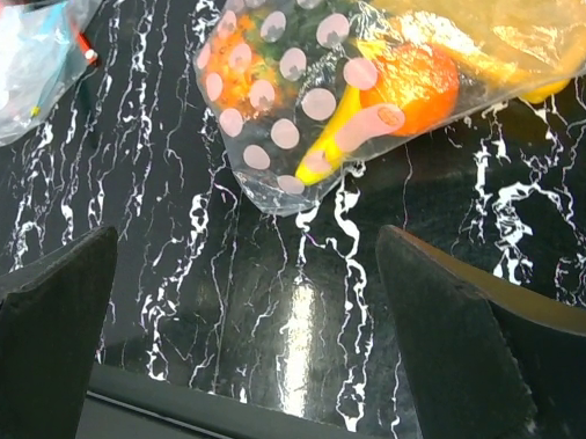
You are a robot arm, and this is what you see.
Operator: Which side would I find the bag at <407, 12> on relative to my fingers, left or right?
Robot: right
Operator: After going 0.1 meters forward, am I still short of the bag at <407, 12>? Answer yes or no.
Robot: yes
